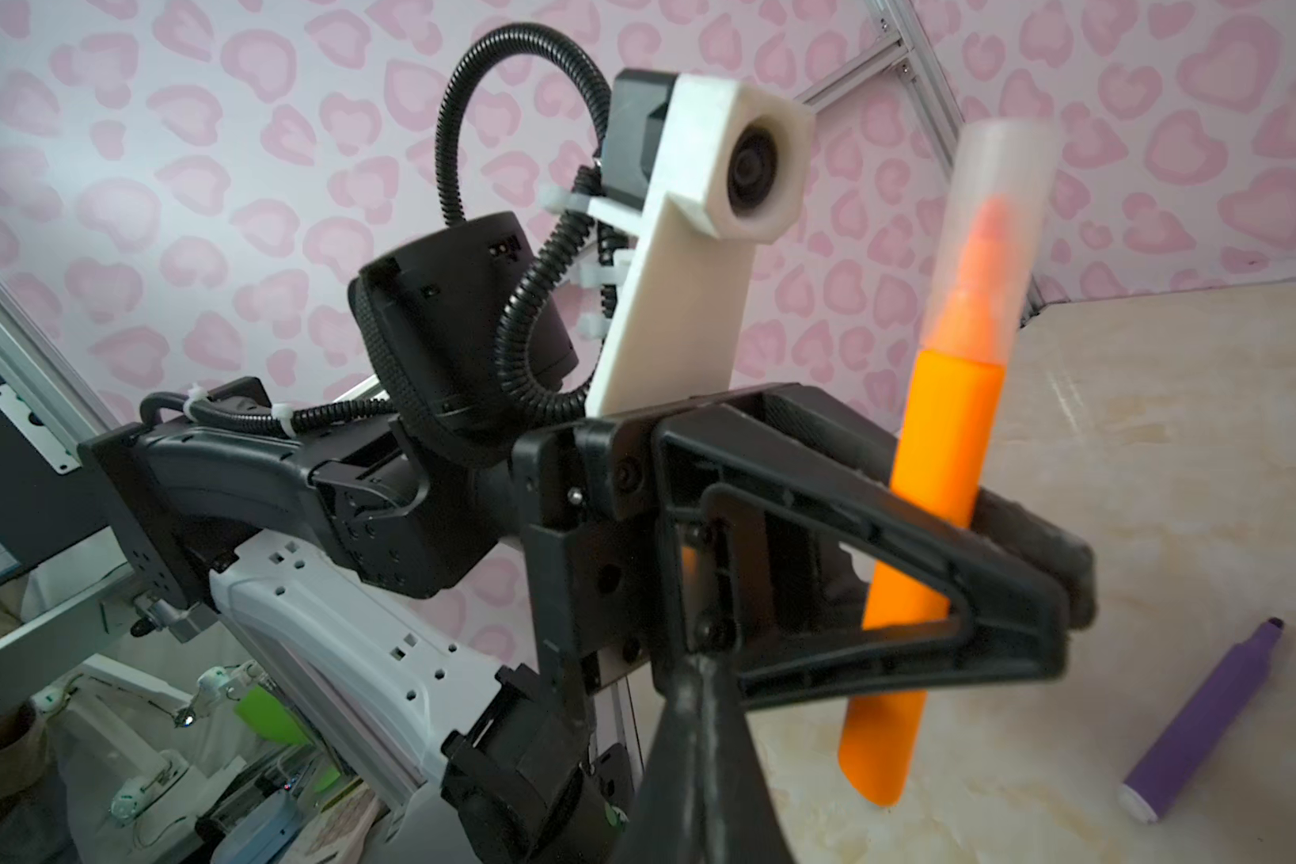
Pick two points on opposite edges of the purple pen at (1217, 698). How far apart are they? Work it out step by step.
True size ≈ 12.2 cm
Edge pixels: (1131, 814), (1278, 618)
Size in pixels = √((1278 - 1131)² + (814 - 618)²) = 245 px
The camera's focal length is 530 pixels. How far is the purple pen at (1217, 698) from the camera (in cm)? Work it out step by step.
Distance from the camera = focal length · true size / size in pixels = 530 · 12.2 / 245 = 26.4 cm
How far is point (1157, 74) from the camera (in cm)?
52.1
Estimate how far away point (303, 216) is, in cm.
60.0
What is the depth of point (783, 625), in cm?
13.6
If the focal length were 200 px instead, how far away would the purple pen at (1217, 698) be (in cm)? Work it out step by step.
Distance from the camera = focal length · true size / size in pixels = 200 · 12.2 / 245 = 10.0 cm
